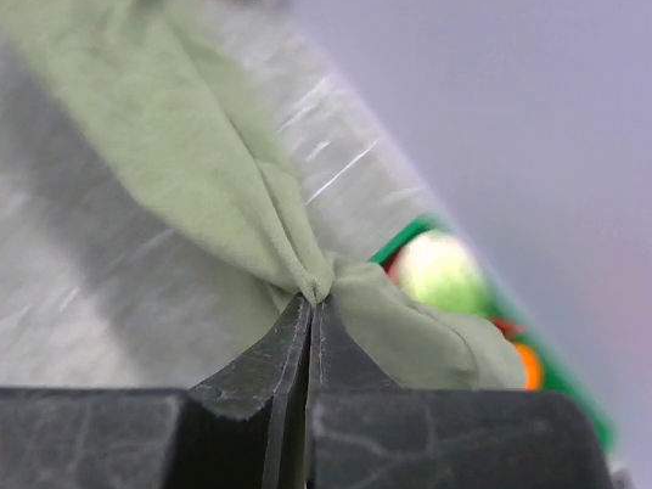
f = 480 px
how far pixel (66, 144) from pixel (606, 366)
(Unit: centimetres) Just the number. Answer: 70.8
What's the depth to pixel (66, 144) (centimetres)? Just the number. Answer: 54.4
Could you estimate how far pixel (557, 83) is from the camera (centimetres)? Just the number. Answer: 46.7
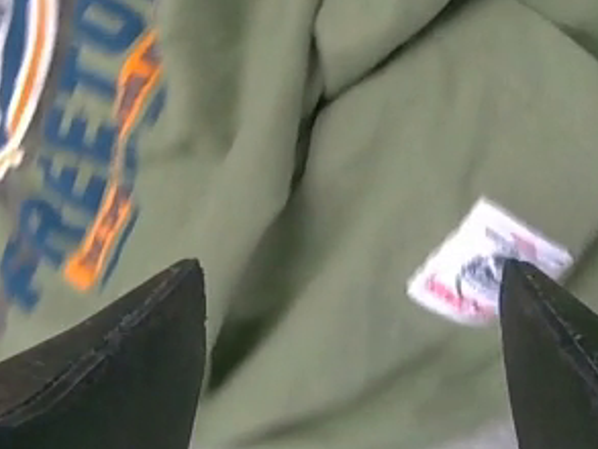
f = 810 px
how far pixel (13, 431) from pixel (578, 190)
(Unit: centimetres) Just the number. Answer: 20.1
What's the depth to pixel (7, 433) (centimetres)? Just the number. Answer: 7.7
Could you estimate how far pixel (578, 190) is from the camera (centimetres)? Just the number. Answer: 24.1
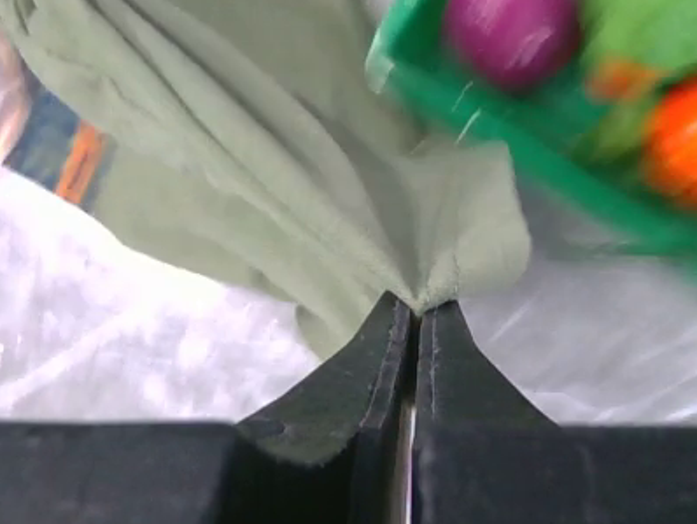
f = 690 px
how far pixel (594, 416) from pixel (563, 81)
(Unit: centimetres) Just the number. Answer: 19.7
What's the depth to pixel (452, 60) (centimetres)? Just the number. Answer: 36.9
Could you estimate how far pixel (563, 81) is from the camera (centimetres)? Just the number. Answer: 37.4
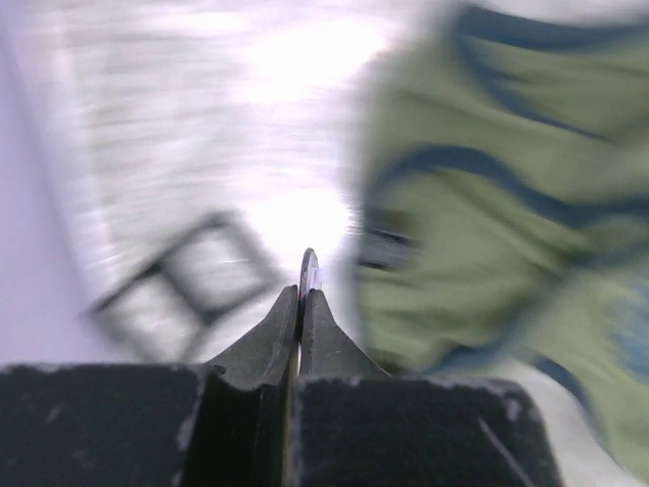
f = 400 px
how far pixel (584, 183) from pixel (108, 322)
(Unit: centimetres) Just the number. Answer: 37.4
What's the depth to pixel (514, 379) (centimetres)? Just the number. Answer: 31.2
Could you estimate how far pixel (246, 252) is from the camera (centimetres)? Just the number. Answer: 29.6
